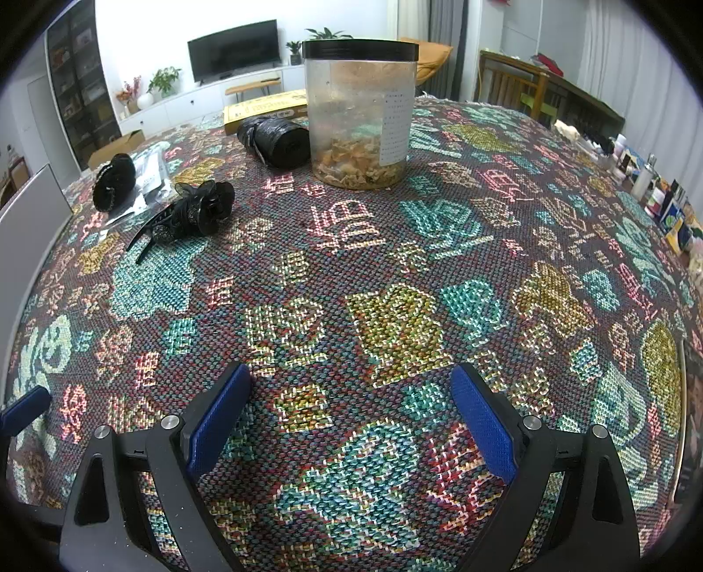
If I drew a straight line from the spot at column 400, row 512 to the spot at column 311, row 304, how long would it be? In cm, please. 10.4 cm
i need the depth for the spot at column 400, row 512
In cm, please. 7.7 cm
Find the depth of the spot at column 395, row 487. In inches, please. 3.3 in
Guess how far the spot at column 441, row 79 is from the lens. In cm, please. 165.4 cm
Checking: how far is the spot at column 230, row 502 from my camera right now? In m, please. 0.077 m
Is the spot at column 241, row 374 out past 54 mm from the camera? yep
